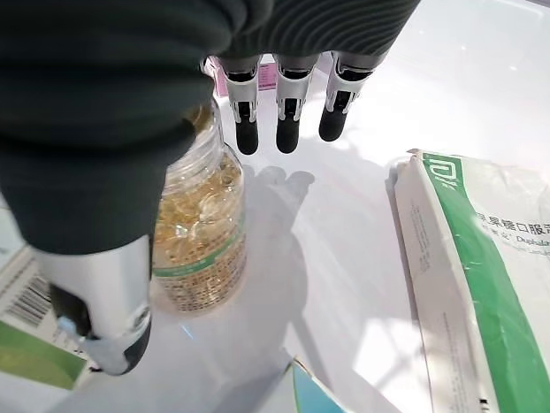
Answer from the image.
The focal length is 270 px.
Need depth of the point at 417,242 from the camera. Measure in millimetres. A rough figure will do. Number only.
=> 147
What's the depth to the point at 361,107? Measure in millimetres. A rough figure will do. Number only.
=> 233
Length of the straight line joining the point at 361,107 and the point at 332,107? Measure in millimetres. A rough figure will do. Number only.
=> 116
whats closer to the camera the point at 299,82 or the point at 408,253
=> point at 299,82
